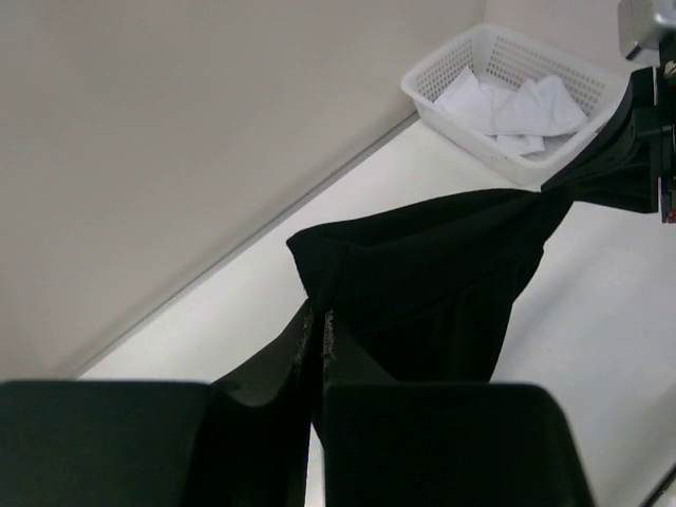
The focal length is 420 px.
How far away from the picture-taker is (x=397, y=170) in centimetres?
85.6

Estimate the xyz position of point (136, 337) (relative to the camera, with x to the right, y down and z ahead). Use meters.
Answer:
(-0.372, 0.148, 0.763)

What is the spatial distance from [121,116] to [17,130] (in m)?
0.111

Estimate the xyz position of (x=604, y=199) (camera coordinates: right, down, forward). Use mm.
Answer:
(204, -45, 315)

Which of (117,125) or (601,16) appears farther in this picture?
(601,16)

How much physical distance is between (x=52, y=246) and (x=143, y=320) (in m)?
0.249

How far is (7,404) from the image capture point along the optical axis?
0.033 metres

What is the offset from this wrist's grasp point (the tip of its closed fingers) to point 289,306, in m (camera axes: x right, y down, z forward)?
(-0.080, 0.072, 0.595)

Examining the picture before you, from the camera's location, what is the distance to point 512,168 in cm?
73.1

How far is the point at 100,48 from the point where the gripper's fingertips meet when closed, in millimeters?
472

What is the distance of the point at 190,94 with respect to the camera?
56.2 cm

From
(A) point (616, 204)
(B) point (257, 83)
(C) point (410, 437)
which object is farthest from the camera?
(B) point (257, 83)

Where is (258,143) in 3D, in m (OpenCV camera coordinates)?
(-0.134, -0.193, 0.699)

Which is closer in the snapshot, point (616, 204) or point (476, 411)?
point (476, 411)

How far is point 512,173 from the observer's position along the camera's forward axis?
75.6cm

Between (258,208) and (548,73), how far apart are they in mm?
642

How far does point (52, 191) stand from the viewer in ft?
1.713

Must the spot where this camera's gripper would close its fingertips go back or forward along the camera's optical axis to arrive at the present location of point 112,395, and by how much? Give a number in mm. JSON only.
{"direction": "back", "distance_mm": 116}

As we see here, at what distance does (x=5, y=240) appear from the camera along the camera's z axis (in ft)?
1.714

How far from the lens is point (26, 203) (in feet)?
1.675

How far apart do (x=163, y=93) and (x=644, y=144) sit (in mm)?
524

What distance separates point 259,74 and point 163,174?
0.207 metres

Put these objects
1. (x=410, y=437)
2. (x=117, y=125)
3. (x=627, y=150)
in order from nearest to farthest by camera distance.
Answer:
1. (x=410, y=437)
2. (x=627, y=150)
3. (x=117, y=125)

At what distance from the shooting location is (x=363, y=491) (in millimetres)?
29

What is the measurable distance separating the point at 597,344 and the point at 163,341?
0.724 metres

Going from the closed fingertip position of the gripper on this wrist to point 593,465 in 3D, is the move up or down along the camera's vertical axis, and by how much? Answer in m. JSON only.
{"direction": "down", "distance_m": 0.263}

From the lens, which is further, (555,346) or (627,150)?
(555,346)
